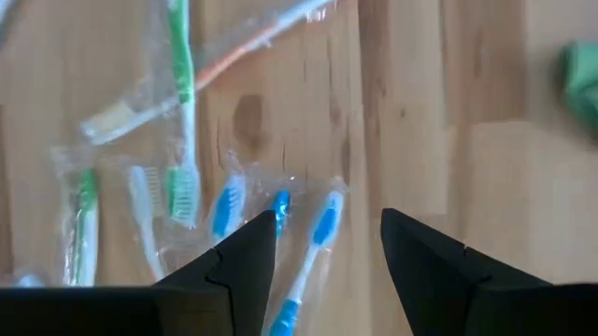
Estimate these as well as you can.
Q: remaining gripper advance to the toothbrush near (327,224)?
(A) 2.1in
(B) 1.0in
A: A
